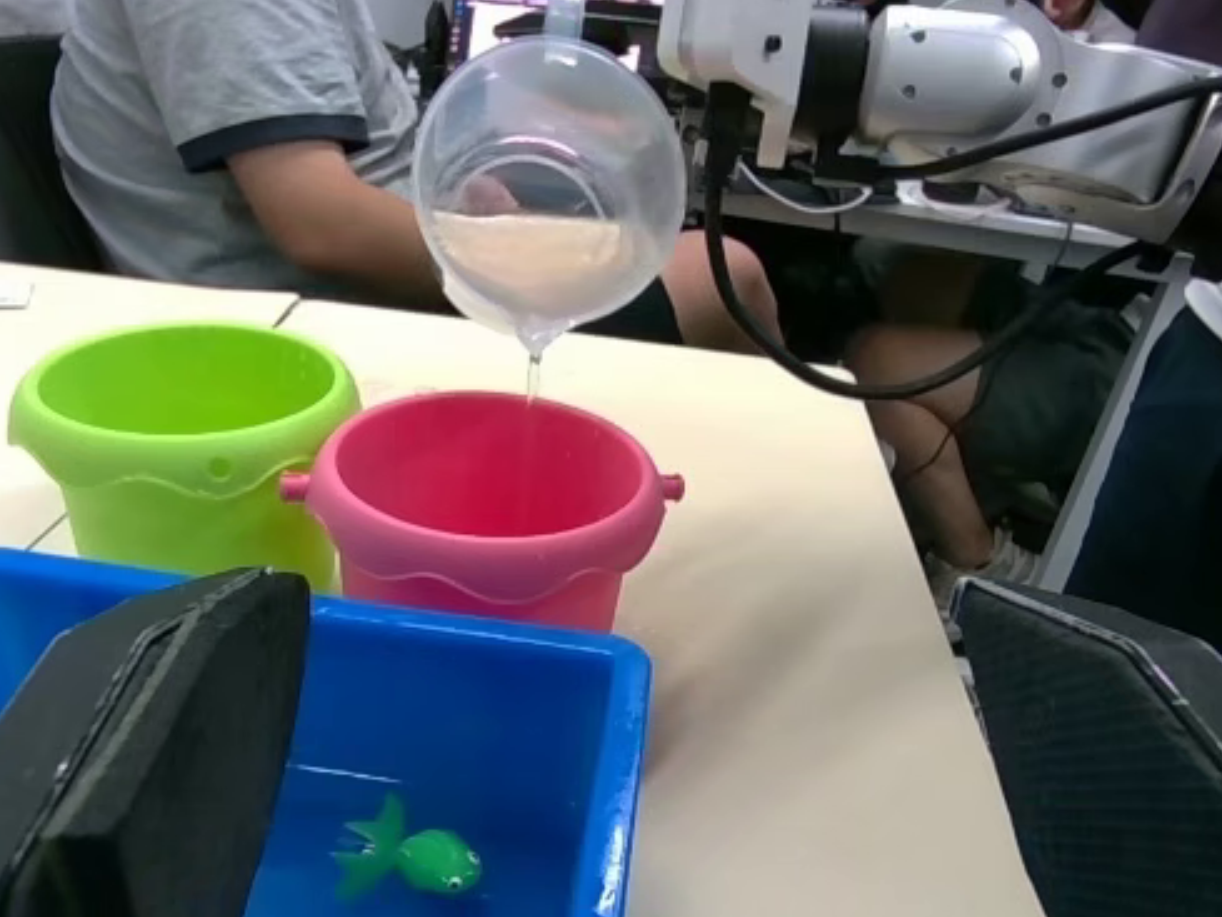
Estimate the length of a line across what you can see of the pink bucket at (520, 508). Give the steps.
True size ≈ 12.1 cm
Edges: (283, 476), (657, 527)
Size in pixels = √((657 − 283)² + (527 − 476)²) = 377 px
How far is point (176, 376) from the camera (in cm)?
39.7
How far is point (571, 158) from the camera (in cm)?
31.3
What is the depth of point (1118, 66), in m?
0.309
